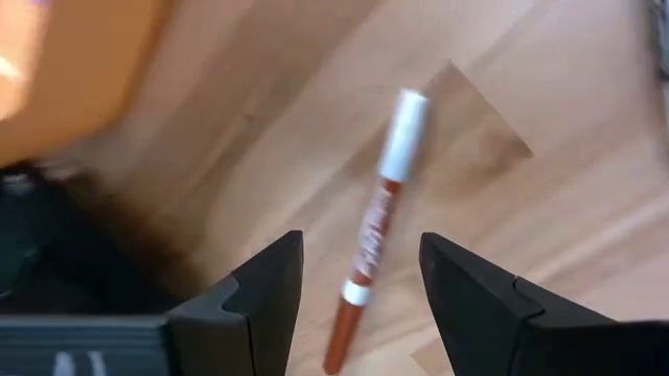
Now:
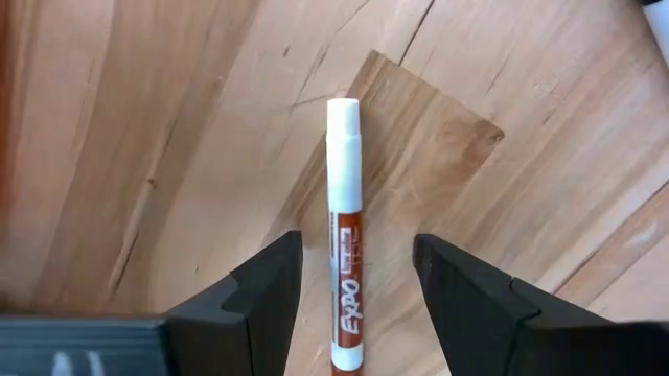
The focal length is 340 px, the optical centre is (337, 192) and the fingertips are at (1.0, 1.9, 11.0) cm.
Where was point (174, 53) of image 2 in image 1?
[298, 27]
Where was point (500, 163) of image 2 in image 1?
[521, 176]
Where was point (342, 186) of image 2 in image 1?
[394, 161]
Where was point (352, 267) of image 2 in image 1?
[382, 224]
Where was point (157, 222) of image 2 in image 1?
[242, 149]
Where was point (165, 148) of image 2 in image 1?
[269, 93]
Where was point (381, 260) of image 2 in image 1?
[406, 227]
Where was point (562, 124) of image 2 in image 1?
[580, 161]
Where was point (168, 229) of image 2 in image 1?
[249, 156]
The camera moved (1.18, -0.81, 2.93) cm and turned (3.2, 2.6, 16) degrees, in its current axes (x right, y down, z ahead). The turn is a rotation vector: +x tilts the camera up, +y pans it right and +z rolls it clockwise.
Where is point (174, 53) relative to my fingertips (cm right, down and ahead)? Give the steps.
Match in image 1: (298, 27)
Lens distortion: small
Corrected for the turn = (298, 27) rotated by (-3.2, -2.6, -16) degrees = (243, 67)
Shift in x = 243 - 174 = 69 px
Pixels from centre = 243 - 337 = -94 px
Depth = (focal length × move right - pixels from centre × move ahead) / shift = (340 × 1.18 - (-94) × 2.93) / 69 = (401.2 - (-275.42)) / 69 = 676.62 / 69 = 9.8 cm
Right of the camera = (x - centre x) × depth / focal length = (174 - 337) × 9.8 / 340 = -4.7 cm
Down from the camera = (y - centre y) × depth / focal length = (53 - 192) × 9.8 / 340 = -4.0 cm
Offset = (right, down, depth) - fingertips = (-4.7, -4.0, 9.8) - (1.0, 1.9, 11.0) = (-5.7, -5.9, -1.2) cm
If I closed now, would that point be between the fingertips? no
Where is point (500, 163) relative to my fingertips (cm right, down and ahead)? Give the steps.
Match in image 1: (521, 176)
Lens distortion: small
Corrected for the turn = (521, 176) rotated by (-3.2, -2.6, -16) degrees = (492, 148)
Shift in y = 148 - 163 = -15 px
Pixels from centre = 148 - 192 = -44 px
Depth = (focal length × move down - pixels from centre × move ahead) / shift = (340 × (-0.81) - (-44) × 2.93) / (-15) = (-275.4 - (-128.92)) / (-15) = -146.48 / (-15) = 9.8 cm
Right of the camera = (x - centre x) × depth / focal length = (500 - 337) × 9.8 / 340 = 4.7 cm
Down from the camera = (y - centre y) × depth / focal length = (163 - 192) × 9.8 / 340 = -0.8 cm
Offset = (right, down, depth) - fingertips = (4.7, -0.8, 9.8) - (1.0, 1.9, 11.0) = (3.7, -2.7, -1.2) cm
If I closed now, would that point be between the fingertips? no
